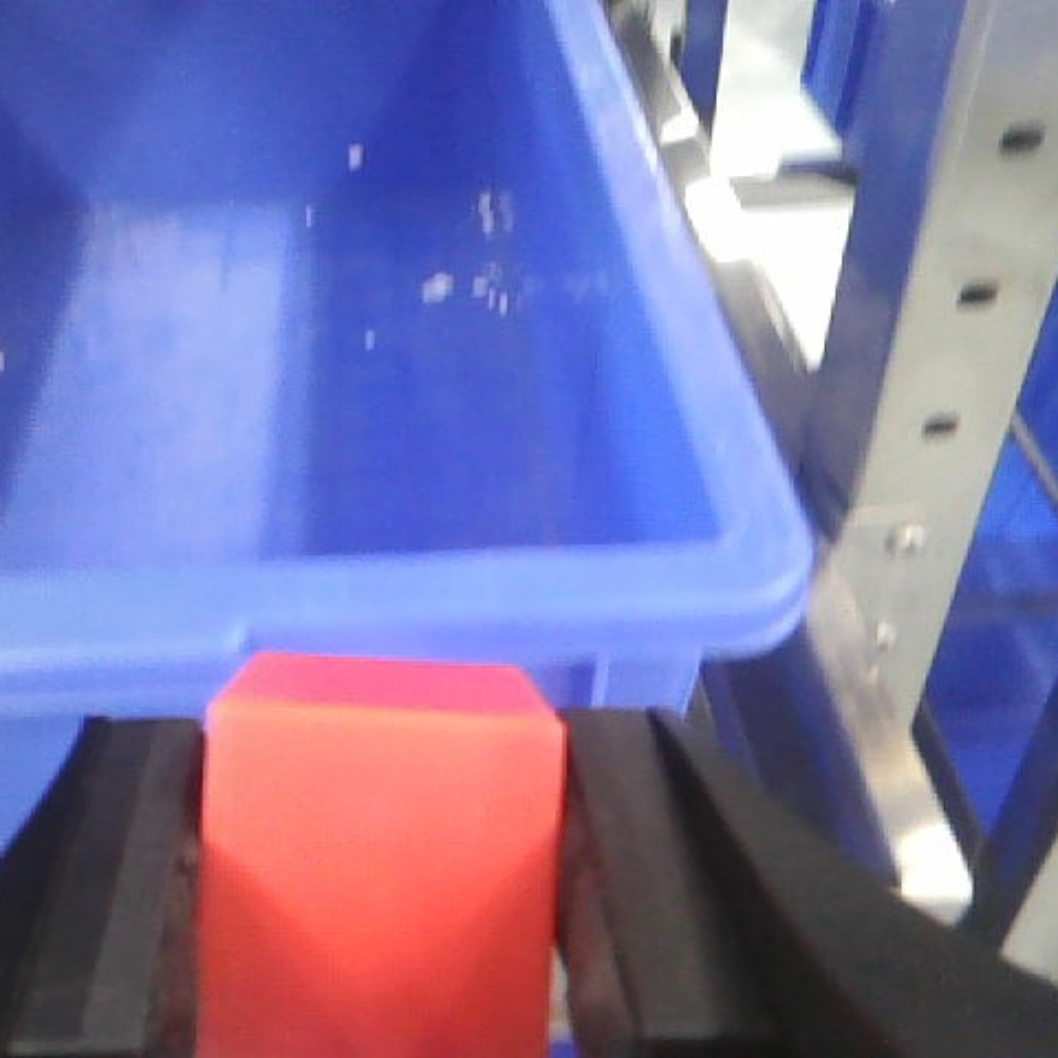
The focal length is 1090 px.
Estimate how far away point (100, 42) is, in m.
0.596
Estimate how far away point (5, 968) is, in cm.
7.3
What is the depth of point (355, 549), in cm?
45.7
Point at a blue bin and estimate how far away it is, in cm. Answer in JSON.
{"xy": [139, 342], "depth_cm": 56.7}
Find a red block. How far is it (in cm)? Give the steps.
Position in the image: (384, 803)
Opposite edges: (203, 855), (553, 863)
Size in the image = sqrt((553 - 203)**2 + (863 - 855)**2) = 350 px
True size ~ 3.1 cm
Depth = focal length * true size / size in the image = 1090 * 3.1 / 350 = 9.7 cm
